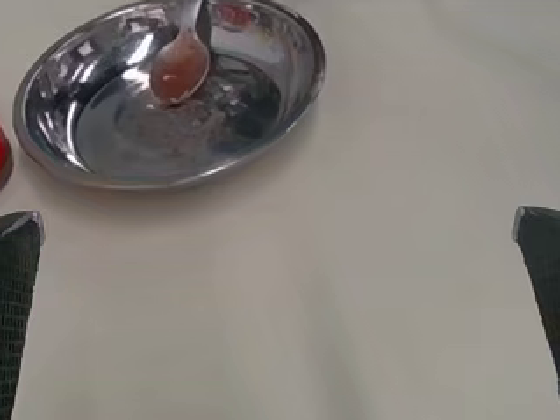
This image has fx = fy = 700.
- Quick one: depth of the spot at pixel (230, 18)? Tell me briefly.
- 33.2 centimetres or so.
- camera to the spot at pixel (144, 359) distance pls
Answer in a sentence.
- That's 23.2 centimetres.
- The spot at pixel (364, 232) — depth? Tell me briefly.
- 26.2 centimetres from the camera.
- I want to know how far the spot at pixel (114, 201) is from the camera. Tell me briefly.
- Roughly 28.5 centimetres from the viewpoint.
